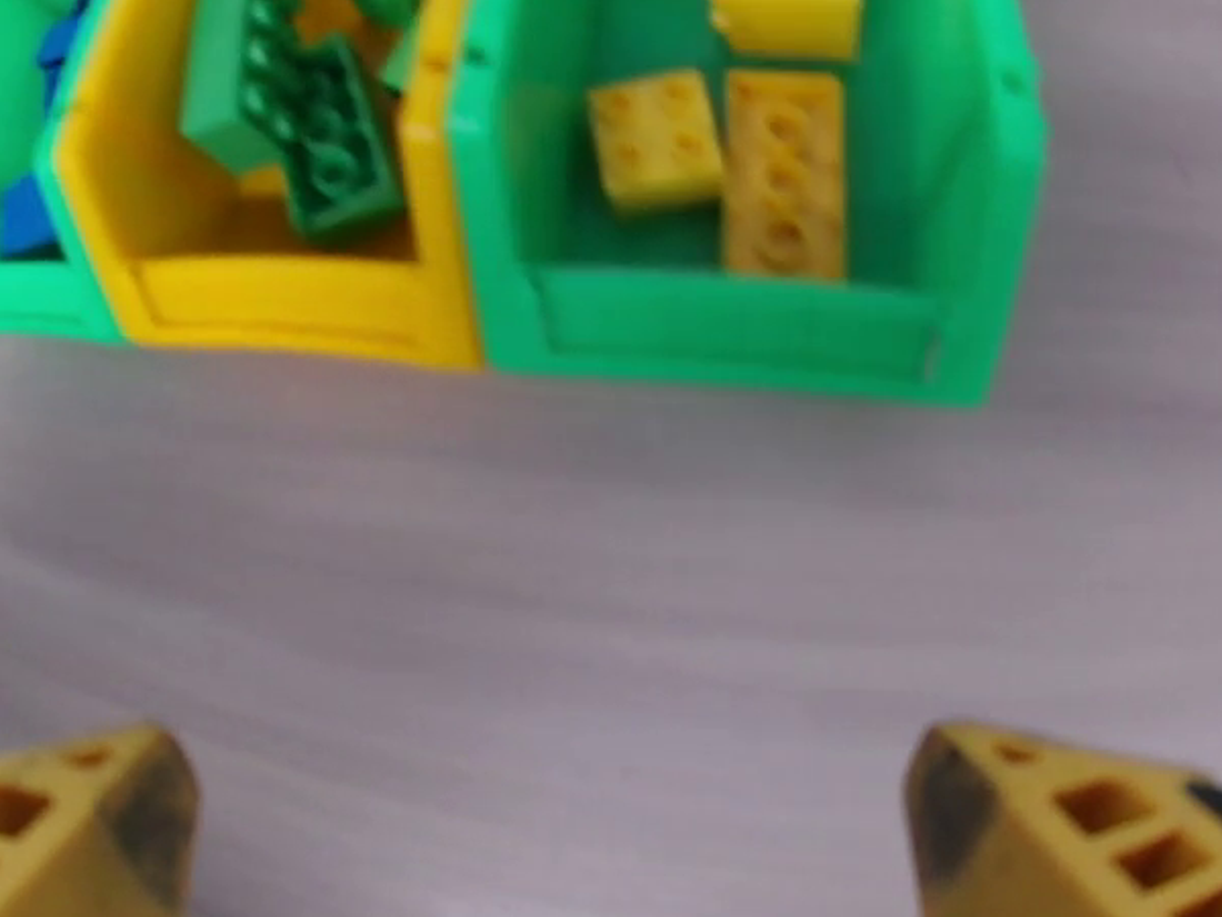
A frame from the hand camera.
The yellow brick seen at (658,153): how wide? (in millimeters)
32 mm
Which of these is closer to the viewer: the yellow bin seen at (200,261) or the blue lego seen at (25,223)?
The yellow bin
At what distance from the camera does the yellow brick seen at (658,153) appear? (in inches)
8.6 in
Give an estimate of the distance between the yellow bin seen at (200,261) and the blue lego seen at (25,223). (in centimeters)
11.1 cm
